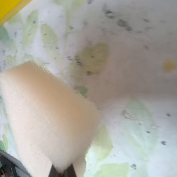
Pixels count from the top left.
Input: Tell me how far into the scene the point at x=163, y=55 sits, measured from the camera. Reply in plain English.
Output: Close to 11.1 centimeters.
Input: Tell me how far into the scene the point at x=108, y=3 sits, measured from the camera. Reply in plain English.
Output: Close to 12.0 centimeters.
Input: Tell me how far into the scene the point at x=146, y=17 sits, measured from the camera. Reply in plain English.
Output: Close to 11.0 centimeters.
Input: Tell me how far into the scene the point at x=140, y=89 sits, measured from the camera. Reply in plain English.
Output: Close to 12.5 centimeters.
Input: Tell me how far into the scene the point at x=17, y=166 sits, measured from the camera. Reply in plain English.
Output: Close to 33.1 centimeters.
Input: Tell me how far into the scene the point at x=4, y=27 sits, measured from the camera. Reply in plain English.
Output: Close to 21.3 centimeters.
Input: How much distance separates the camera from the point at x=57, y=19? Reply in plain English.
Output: 15.2 centimeters or so.
